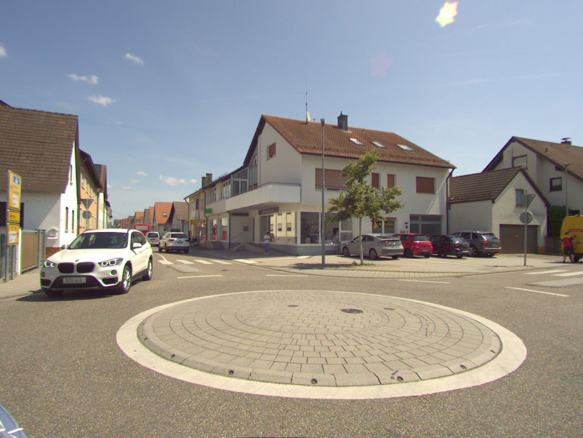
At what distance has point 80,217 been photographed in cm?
2674

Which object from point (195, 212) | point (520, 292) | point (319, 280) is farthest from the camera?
point (195, 212)

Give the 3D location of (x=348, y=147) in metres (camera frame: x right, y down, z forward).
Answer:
(4.23, -5.20, 27.31)

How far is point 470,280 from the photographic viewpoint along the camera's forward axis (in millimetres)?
12131

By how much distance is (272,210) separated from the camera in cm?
2857

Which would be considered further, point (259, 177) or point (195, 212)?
point (195, 212)

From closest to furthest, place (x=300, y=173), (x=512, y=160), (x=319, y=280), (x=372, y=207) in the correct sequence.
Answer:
(x=319, y=280) → (x=372, y=207) → (x=300, y=173) → (x=512, y=160)

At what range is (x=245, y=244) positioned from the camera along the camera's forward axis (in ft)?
110

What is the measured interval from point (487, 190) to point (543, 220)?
526 centimetres

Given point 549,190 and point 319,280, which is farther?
point 549,190

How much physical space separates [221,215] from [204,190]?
679 centimetres

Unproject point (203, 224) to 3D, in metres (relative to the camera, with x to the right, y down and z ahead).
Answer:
(-11.50, 0.65, 46.60)

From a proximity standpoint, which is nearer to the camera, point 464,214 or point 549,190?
point 464,214

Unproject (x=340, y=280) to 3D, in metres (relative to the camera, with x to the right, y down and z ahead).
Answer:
(1.58, 1.93, 11.82)

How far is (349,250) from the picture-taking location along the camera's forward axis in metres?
23.3

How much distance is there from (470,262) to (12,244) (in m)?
20.9

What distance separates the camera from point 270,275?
1379 centimetres

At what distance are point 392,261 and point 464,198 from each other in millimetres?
11395

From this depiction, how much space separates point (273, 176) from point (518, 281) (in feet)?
63.5

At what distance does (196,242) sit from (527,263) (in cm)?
3834

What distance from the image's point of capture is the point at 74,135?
64.7 feet

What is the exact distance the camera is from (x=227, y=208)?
107 ft

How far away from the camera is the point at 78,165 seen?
72.9 feet
